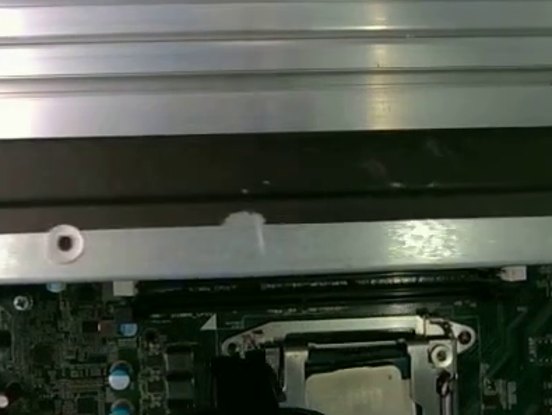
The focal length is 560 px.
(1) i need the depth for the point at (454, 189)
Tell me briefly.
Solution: Approximately 7.6 cm.
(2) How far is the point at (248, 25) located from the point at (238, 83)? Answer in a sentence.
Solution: It comes to 2.6 cm.
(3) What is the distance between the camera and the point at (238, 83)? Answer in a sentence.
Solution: It's roughly 25.3 cm from the lens.
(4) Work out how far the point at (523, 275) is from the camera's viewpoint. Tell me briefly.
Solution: About 22.3 cm.
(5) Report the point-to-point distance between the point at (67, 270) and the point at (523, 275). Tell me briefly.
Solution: Just about 19.5 cm.
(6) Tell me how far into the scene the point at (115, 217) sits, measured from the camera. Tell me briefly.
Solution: Around 6.9 cm.
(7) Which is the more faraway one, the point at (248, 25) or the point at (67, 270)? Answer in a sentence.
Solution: The point at (248, 25) lies farther out.
